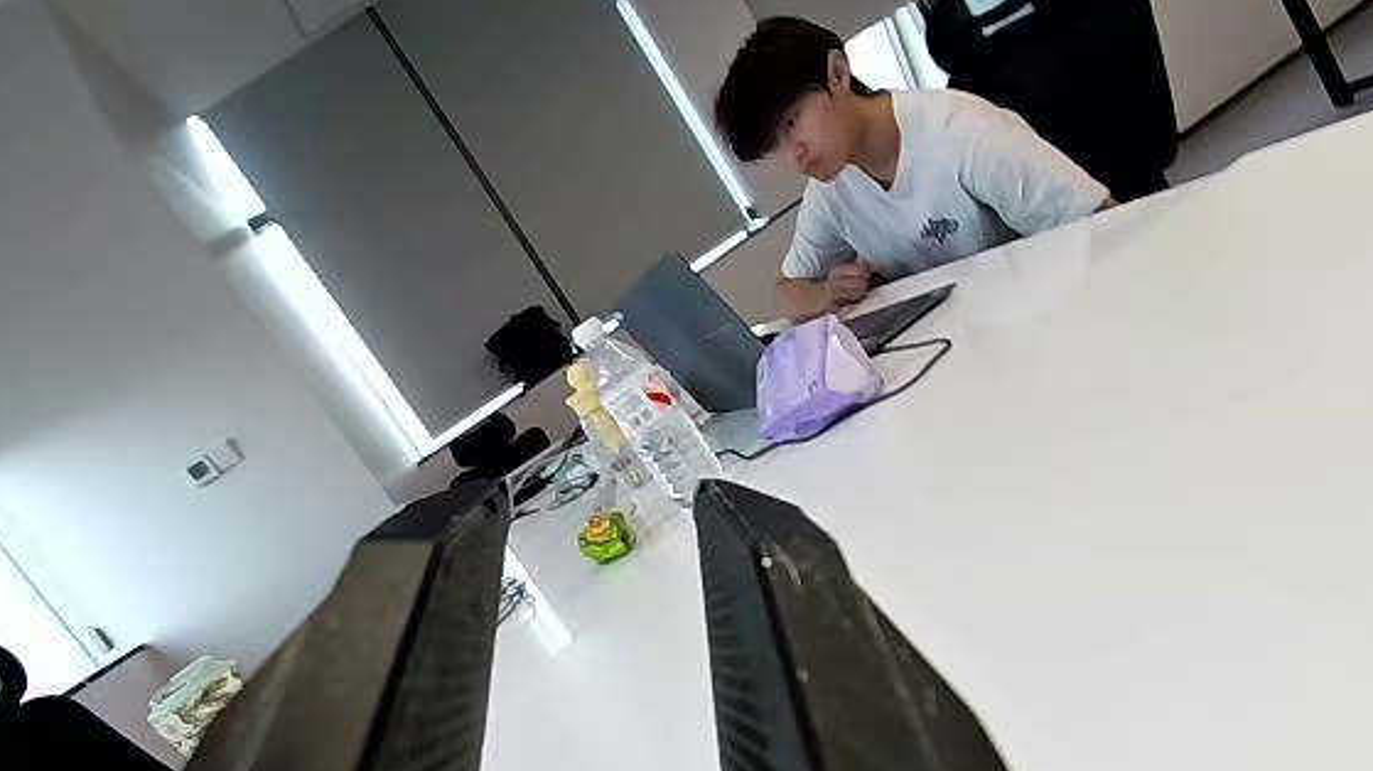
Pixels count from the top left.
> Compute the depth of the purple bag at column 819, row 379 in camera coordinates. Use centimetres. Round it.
74
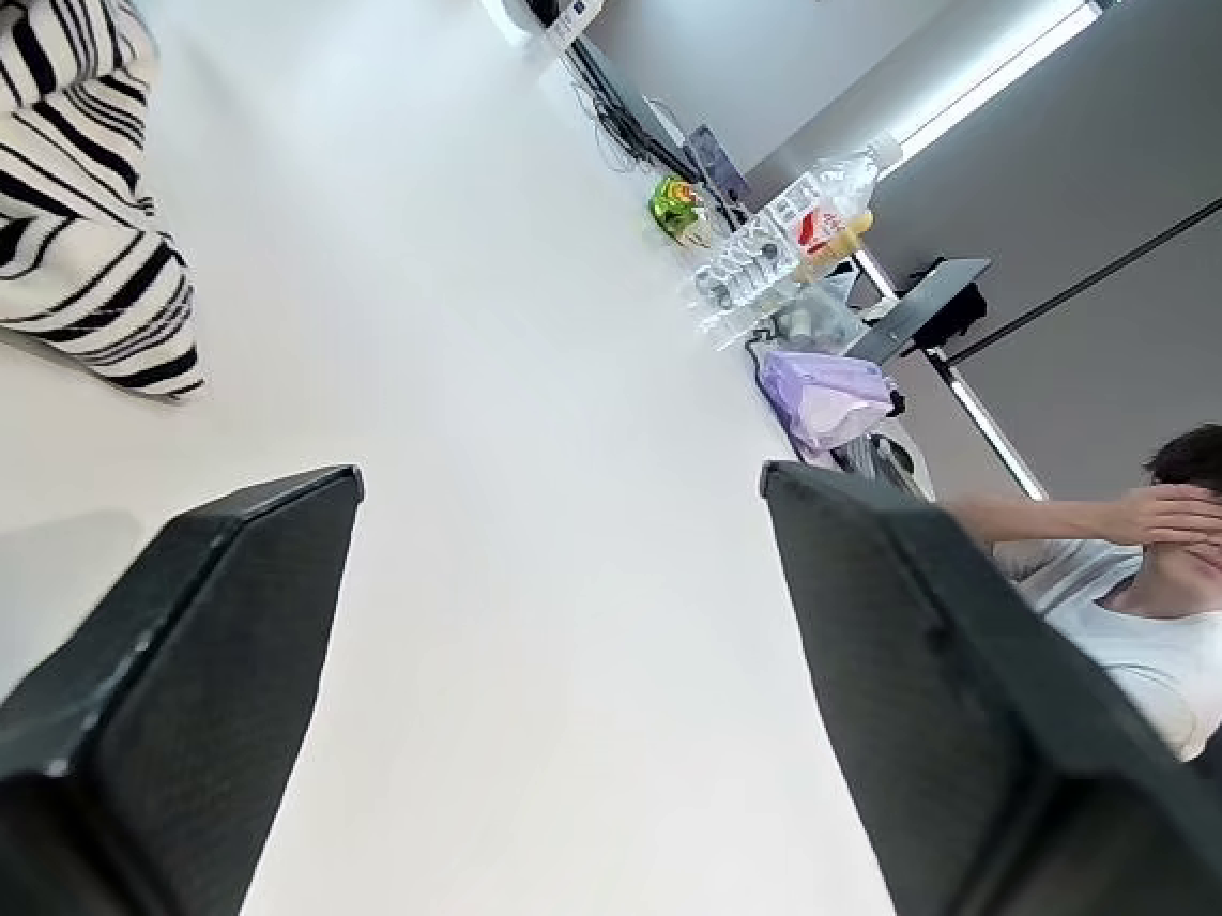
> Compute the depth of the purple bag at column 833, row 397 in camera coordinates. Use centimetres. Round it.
63
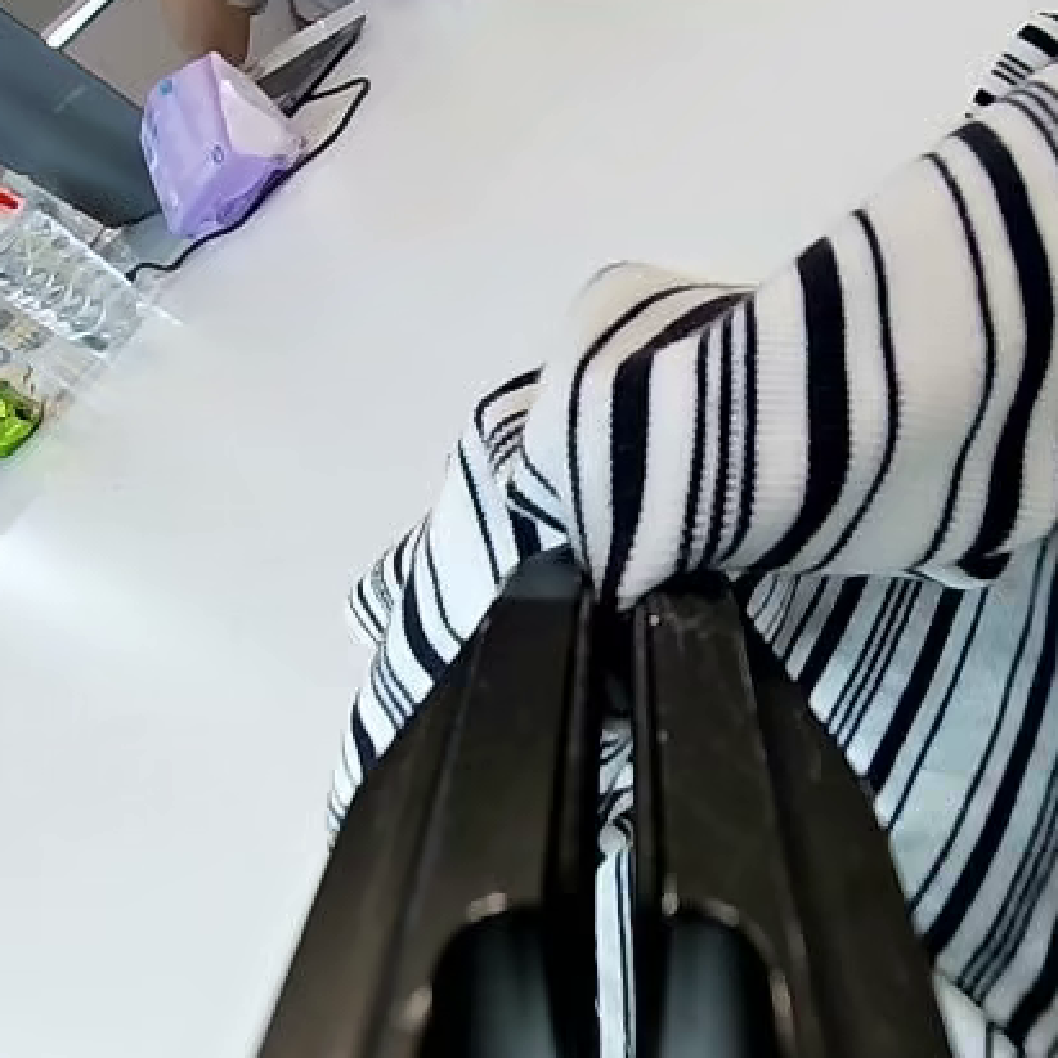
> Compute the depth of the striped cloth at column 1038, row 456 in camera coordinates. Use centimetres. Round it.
9
